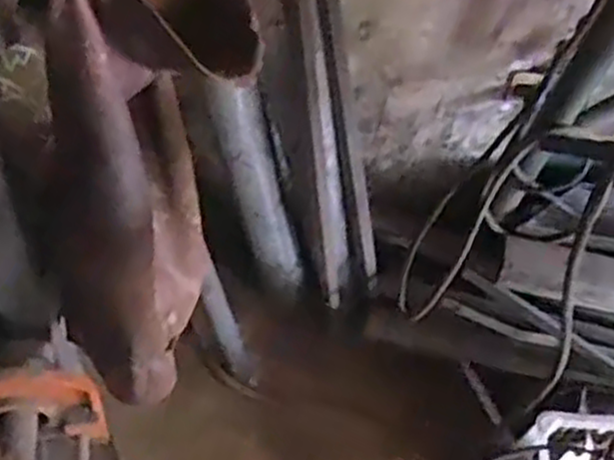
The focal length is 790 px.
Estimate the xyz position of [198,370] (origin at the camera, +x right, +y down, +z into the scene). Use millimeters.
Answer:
(-187, 242, 1356)

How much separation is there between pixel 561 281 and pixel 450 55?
38.8cm

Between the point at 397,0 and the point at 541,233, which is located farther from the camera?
the point at 541,233

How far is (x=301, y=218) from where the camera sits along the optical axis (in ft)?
4.027

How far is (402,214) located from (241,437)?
48.7 cm

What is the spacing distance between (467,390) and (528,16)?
619mm

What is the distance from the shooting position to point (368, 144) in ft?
4.370

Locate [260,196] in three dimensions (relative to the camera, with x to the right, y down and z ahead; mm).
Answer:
(-71, -51, 1197)

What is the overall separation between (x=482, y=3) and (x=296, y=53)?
28.4 centimetres

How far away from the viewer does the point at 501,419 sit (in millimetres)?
1352

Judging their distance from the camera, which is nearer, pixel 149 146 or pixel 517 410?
pixel 149 146

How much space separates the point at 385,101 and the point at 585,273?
0.404m

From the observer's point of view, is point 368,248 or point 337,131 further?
point 368,248

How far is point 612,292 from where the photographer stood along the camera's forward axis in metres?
1.228

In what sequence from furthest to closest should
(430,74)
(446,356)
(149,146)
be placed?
(446,356) → (430,74) → (149,146)

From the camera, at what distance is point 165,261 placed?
0.858m

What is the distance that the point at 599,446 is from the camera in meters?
1.158

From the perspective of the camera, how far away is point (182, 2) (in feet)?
1.894

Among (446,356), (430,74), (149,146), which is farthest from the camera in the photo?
(446,356)

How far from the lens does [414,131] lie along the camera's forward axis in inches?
50.47

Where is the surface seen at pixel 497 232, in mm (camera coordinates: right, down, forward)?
(300, 5, 1266)

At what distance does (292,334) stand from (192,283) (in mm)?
453

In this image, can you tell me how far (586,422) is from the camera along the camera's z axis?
1123 mm
